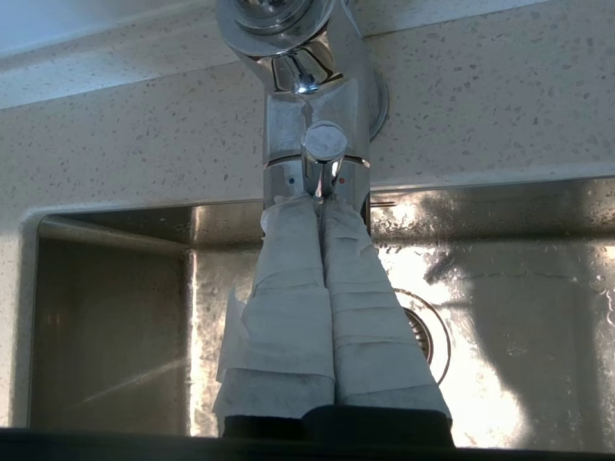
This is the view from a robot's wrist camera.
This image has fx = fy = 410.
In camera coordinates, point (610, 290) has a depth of 39.1 cm.
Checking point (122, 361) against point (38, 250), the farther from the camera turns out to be point (122, 361).
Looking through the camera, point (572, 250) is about 40.4 cm away.
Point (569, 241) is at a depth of 40.4 cm.
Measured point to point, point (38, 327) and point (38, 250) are 6.3 cm apart.
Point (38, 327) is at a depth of 31.4 cm.
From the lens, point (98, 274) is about 37.7 cm away.
